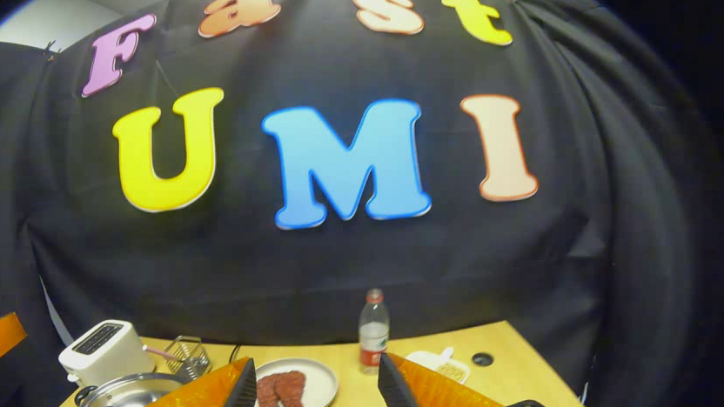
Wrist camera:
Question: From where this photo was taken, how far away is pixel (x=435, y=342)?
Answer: From the viewpoint of this photo, pixel (x=435, y=342) is 0.612 m away.

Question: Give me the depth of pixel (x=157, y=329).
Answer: The z-distance from the camera to pixel (x=157, y=329) is 0.549 m.

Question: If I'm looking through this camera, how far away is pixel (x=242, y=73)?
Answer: Pixel (x=242, y=73) has a depth from the camera of 0.557 m.

